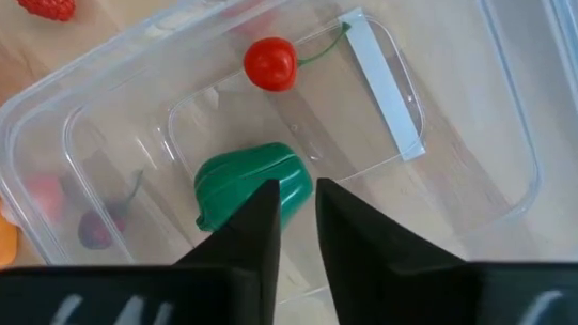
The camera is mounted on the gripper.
Is the red cherry more than 1 cm in width? (yes/no)
Yes.
I want to know how far the red cherry is from the camera. Answer in cm. Roughly is fine. Number only.
16
